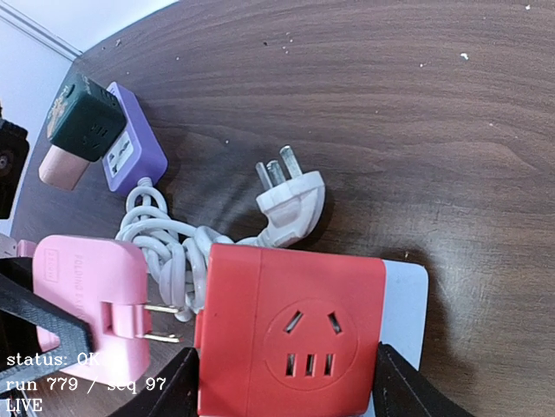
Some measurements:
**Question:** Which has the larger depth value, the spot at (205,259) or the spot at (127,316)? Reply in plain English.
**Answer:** The spot at (205,259) is further away.

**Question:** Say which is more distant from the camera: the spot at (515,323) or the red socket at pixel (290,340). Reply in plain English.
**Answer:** The spot at (515,323) is deeper.

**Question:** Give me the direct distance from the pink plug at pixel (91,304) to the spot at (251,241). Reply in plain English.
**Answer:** About 0.096m.

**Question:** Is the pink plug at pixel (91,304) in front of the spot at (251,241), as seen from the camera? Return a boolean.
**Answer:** true

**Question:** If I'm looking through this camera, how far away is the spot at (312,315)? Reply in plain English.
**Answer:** Maybe 0.085m.

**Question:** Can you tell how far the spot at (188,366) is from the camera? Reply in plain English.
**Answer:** Close to 0.079m.

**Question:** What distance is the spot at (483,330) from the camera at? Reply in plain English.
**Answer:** Estimated at 0.114m.

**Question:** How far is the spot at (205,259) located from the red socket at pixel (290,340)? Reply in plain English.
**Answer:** That's roughly 0.080m.

